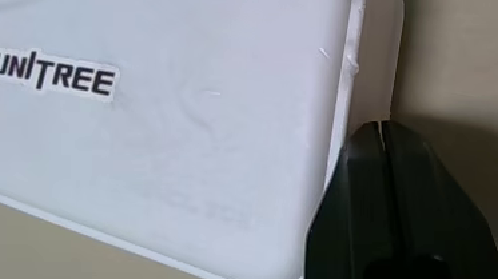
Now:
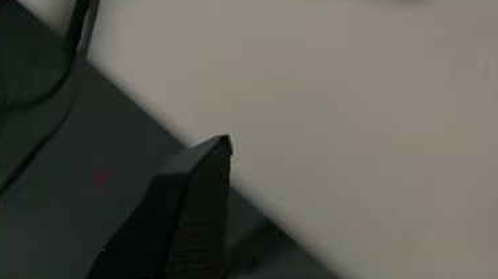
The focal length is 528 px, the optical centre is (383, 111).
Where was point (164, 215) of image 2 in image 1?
on the gripper
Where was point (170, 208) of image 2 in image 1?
on the gripper
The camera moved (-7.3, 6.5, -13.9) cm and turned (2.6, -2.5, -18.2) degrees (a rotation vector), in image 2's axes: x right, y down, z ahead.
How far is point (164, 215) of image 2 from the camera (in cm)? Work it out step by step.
In image 1: it moves with the camera, so can't triangulate
Depth ≈ 9.0 cm
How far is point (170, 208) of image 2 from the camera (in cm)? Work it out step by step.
In image 1: it moves with the camera, so can't triangulate
Depth ≈ 9.1 cm
